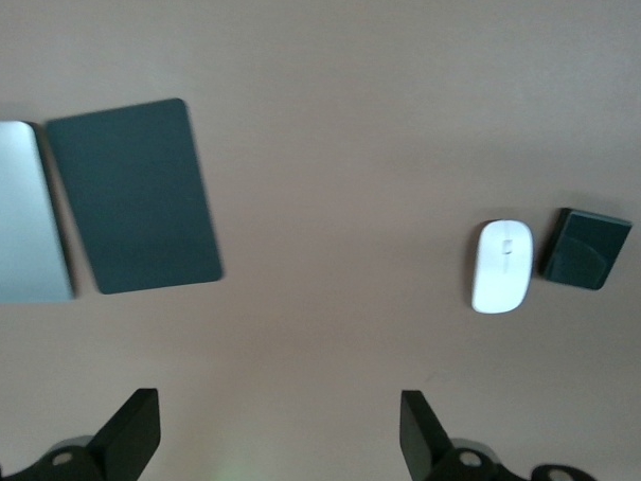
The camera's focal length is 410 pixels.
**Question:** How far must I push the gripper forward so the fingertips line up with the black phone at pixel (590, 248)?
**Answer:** 29.5cm

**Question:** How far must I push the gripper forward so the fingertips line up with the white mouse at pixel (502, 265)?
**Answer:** 29.0cm

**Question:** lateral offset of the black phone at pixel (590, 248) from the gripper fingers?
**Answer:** 32.8cm right

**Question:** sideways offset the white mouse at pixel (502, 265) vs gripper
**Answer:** 22.7cm right

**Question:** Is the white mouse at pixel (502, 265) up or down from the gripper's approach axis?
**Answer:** up

